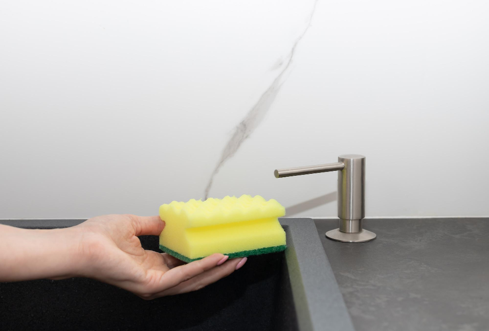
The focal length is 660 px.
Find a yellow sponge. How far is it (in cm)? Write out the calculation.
Pixel: (222, 227)
Endpoints: (161, 232), (279, 224)
Size in the image = √((279 - 161)² + (232 - 224)²) = 118 px
Physical size ≈ 12.0 cm
Distance from the camera = focal length · physical size / size in the image = 660 · 12.0 / 118 = 67.1 cm
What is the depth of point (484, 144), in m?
0.818
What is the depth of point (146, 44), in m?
0.804
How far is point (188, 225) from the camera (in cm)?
64.1
